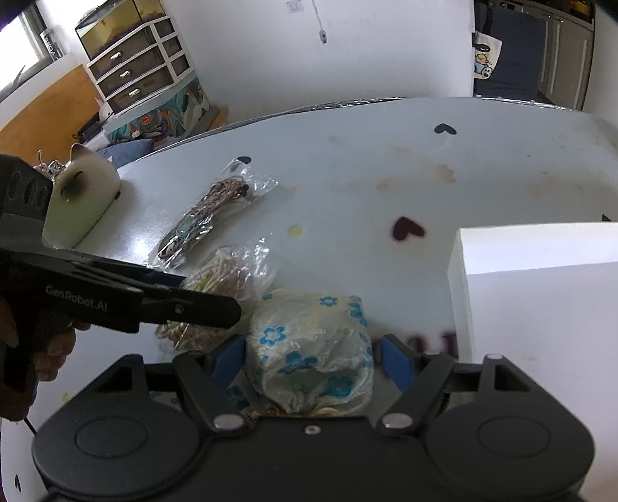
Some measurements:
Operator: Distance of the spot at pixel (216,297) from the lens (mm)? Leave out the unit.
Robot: 145
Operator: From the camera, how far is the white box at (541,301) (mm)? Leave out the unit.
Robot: 162
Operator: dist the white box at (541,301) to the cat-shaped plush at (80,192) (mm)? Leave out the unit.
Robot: 572
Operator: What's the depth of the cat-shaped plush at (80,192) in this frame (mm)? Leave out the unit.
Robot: 324
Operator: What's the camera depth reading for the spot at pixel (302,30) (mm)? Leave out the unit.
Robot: 816
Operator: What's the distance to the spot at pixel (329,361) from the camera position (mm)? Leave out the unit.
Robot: 129
